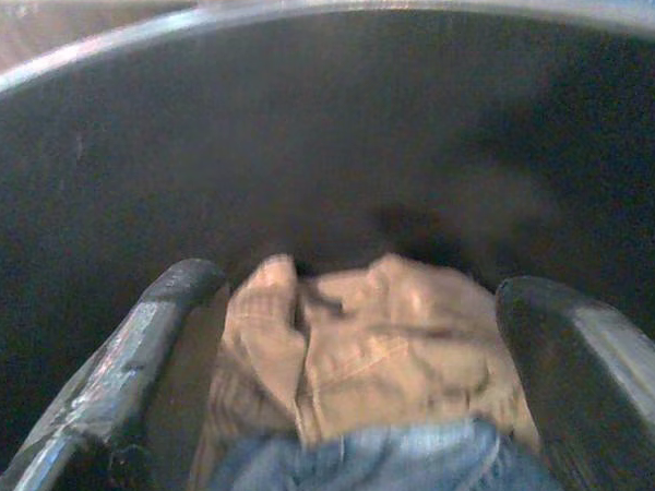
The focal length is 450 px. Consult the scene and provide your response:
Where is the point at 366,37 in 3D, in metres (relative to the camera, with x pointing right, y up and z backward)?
(0.014, 0.075, -0.161)

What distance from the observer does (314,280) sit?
0.273 meters

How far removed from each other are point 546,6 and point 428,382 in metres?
0.162

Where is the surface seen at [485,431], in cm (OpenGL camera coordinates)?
(7.2, -8.5, -20.2)

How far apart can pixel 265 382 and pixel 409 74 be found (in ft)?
0.506

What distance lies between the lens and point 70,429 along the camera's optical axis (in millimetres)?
54

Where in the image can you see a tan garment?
(386, 325)

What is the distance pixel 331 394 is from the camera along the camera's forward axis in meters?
0.218

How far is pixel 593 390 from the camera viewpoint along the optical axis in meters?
0.066

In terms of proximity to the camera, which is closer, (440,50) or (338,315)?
(440,50)

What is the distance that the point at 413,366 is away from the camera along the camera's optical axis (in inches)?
8.53

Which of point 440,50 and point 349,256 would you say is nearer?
point 440,50

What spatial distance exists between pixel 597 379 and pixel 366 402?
16.5 cm

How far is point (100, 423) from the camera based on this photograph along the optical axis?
55 mm

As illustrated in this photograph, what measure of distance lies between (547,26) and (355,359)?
0.537ft

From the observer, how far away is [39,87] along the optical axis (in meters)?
0.167

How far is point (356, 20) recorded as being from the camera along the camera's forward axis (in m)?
0.156

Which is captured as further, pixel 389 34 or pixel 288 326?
pixel 288 326
